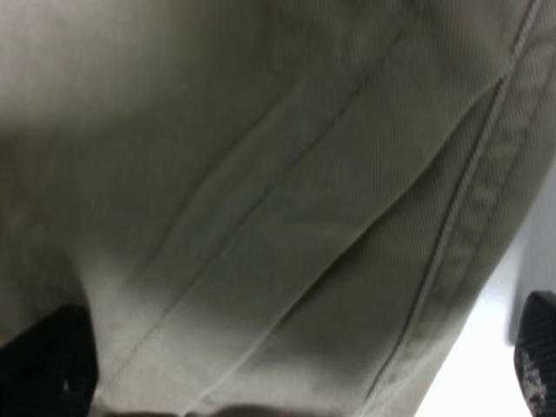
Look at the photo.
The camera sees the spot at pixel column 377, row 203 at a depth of 0.113 metres.
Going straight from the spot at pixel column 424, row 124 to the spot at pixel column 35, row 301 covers 0.095 metres.
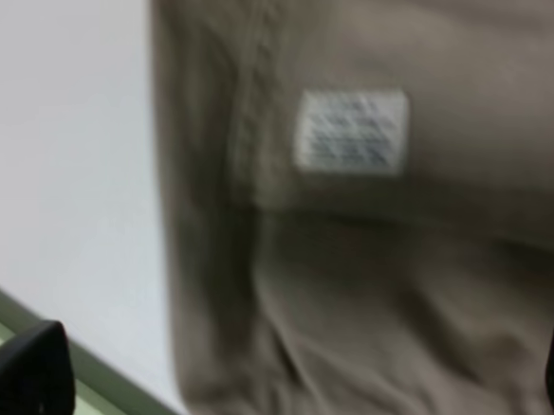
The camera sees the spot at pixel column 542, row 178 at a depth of 0.143 metres.
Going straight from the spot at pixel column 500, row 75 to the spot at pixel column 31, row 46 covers 0.187 metres.
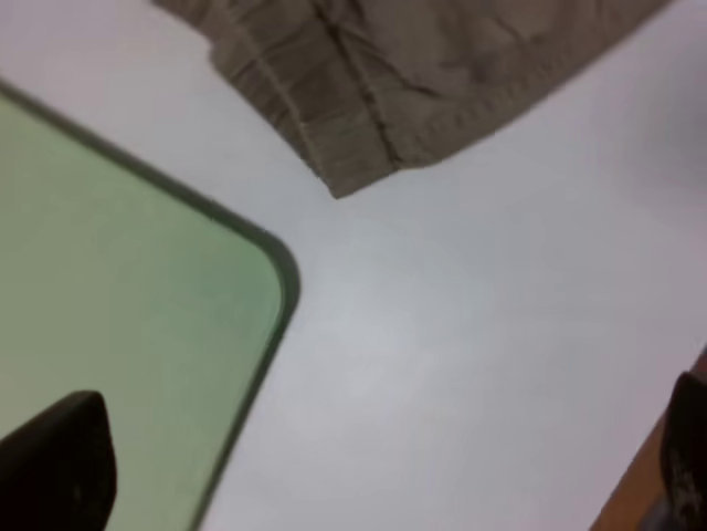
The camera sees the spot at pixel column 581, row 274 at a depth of 0.356 metres.
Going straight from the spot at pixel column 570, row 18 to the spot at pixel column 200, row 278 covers 0.259 metres.
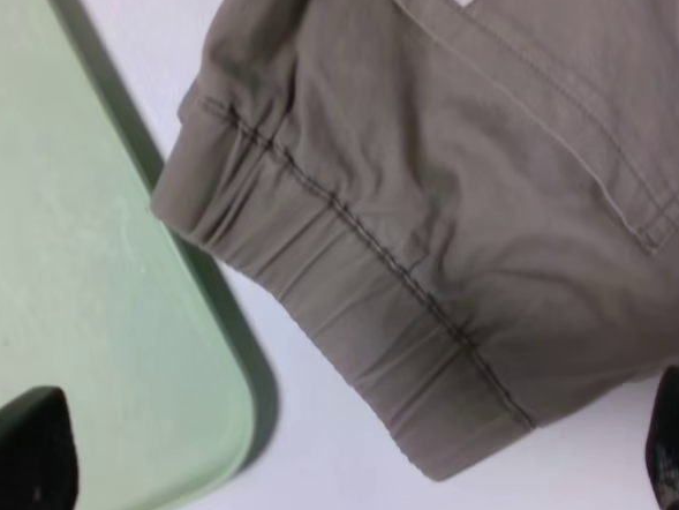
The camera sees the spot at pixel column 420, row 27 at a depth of 0.239 metres.
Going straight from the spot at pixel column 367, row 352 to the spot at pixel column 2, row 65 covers 0.180 metres.
